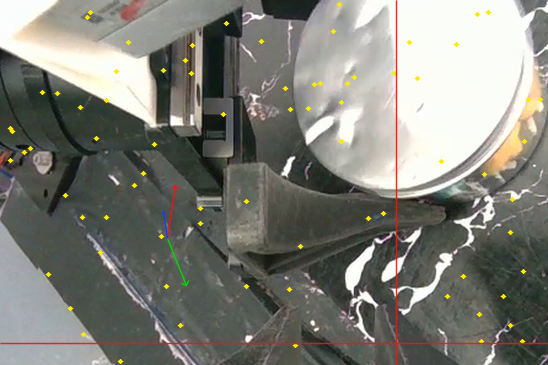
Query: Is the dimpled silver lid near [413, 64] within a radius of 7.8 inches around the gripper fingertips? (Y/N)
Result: Y.
